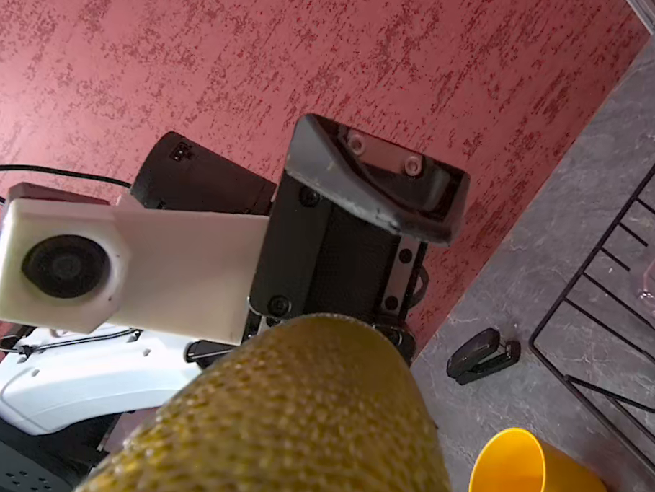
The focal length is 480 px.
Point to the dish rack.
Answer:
(609, 258)

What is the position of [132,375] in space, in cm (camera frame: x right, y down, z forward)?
(-12.2, 8.1, 36.1)

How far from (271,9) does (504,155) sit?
390 millimetres

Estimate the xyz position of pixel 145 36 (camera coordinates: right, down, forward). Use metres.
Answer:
(-0.211, -0.241, 0.683)

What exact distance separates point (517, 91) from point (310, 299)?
25.98 inches

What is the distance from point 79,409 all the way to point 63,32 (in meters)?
0.46

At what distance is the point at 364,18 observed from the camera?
2.257 feet

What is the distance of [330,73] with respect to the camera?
0.70m

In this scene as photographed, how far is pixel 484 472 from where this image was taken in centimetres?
39.3

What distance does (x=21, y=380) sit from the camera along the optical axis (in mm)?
397

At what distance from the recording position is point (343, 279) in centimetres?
19.8

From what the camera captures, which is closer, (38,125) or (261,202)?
(261,202)

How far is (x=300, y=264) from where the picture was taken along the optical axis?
189mm

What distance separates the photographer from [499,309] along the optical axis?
2.101 ft

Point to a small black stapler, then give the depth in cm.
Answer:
(484, 353), 56.2 cm

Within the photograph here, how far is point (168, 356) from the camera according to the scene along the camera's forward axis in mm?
343

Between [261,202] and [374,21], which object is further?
[374,21]

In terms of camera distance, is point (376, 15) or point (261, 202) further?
point (376, 15)

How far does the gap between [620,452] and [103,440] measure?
0.45 metres
